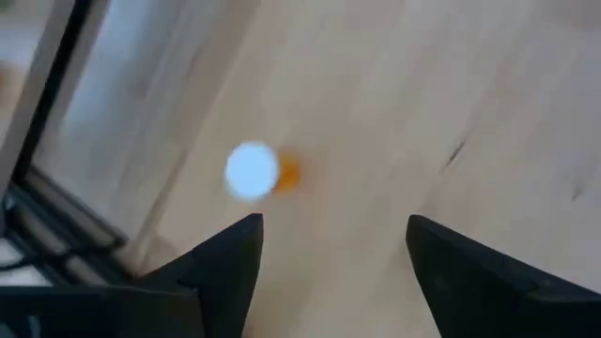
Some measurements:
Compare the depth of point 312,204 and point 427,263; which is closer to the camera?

point 427,263

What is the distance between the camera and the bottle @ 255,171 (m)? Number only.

0.24

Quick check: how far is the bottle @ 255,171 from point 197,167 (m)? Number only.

0.12

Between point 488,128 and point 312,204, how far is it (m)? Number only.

0.16

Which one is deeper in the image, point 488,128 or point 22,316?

point 488,128

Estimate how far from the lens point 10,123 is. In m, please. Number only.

0.34

